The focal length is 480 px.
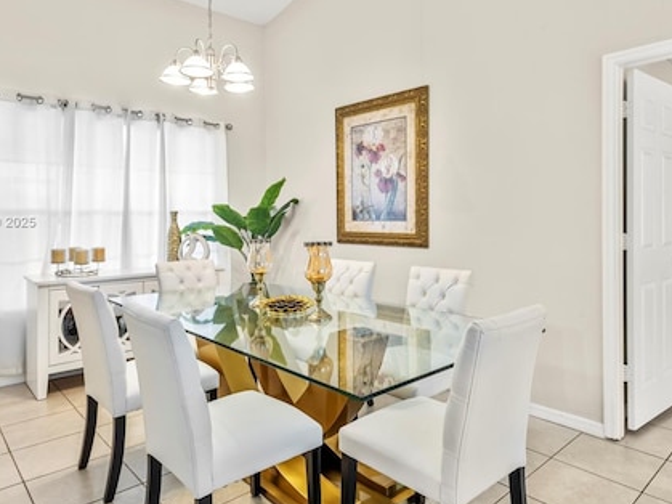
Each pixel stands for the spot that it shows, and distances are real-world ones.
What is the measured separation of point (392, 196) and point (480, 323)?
8.45 ft

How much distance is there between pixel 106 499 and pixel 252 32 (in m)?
4.49

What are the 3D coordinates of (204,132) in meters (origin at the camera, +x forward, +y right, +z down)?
(4.62, -1.27, -1.17)

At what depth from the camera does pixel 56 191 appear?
3838 mm

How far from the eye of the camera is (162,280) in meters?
3.48

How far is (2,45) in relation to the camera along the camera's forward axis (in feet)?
11.7

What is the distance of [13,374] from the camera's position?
12.4ft

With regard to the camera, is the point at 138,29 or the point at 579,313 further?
the point at 138,29

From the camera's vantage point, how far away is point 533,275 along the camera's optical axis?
305cm

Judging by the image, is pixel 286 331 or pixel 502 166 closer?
pixel 286 331

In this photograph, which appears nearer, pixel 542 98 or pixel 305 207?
pixel 542 98

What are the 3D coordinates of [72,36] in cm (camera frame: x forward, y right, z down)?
(388, -215, -178)

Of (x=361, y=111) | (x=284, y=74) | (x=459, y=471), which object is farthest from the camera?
(x=284, y=74)

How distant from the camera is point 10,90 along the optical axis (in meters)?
3.60

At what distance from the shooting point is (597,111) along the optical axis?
268cm

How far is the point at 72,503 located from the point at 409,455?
1.60m

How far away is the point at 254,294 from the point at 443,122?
1.82 meters

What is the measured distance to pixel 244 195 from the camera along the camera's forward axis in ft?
16.8

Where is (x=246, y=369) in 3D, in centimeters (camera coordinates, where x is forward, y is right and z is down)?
(256, -46, 61)

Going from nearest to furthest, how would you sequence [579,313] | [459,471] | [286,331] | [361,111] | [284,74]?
[459,471] < [286,331] < [579,313] < [361,111] < [284,74]

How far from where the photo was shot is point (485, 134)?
3204 millimetres

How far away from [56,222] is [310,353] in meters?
2.91

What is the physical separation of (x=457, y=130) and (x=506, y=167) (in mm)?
472
